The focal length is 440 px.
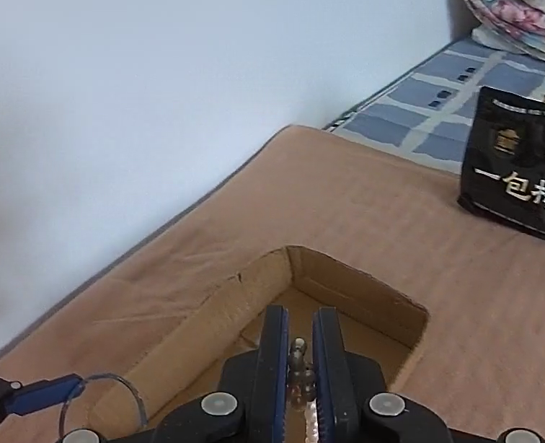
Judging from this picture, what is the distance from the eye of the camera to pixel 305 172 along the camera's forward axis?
61.1cm

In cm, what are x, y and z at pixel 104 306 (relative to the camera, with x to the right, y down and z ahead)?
(-19.1, 9.8, 47.5)

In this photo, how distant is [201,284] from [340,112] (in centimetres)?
45.4

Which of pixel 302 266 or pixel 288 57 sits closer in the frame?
pixel 302 266

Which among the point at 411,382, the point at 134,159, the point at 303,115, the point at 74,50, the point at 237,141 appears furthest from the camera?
the point at 303,115

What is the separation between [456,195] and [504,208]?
0.251 feet

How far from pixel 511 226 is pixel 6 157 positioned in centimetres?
57.2

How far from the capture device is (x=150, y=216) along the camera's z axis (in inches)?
22.36

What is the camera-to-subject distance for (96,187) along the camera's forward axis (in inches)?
19.45

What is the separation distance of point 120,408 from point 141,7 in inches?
16.09

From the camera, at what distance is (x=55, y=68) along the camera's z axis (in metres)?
0.40

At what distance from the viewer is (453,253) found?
467 millimetres

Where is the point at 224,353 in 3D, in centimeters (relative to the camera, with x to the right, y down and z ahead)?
(-4.6, 12.7, 41.1)

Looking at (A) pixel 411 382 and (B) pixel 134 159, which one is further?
(B) pixel 134 159

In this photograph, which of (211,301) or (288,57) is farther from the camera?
(288,57)

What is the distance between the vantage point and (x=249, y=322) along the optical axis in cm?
43.2

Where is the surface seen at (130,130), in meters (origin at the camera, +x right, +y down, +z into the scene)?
(-0.169, -0.106, 0.498)

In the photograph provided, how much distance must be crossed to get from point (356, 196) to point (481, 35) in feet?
2.36

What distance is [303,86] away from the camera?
0.69m

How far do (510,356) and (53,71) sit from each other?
0.53m

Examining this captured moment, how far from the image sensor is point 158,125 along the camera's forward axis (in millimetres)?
525

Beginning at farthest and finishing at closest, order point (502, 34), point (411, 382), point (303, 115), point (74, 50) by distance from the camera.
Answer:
point (502, 34) → point (303, 115) → point (74, 50) → point (411, 382)

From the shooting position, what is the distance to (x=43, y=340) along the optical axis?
0.45 metres
